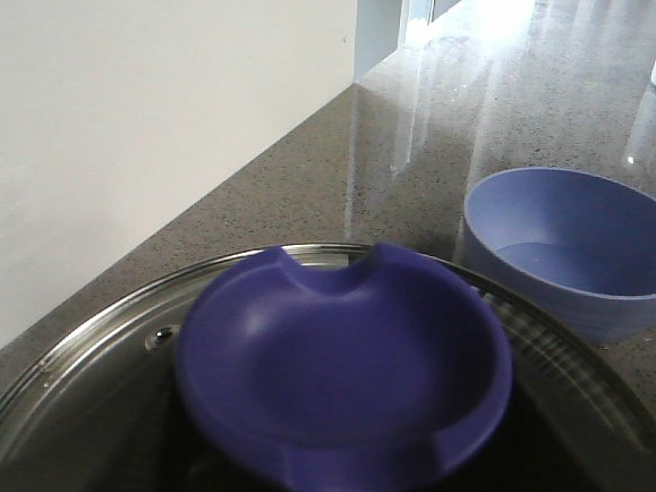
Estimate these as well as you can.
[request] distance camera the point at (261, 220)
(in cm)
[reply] 47.2 centimetres
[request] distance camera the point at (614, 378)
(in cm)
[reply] 16.1 centimetres
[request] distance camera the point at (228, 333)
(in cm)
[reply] 10.8 centimetres
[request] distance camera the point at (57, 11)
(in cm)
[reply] 31.7 centimetres
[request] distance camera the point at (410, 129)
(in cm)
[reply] 62.1 centimetres
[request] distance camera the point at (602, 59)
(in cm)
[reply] 84.2 centimetres
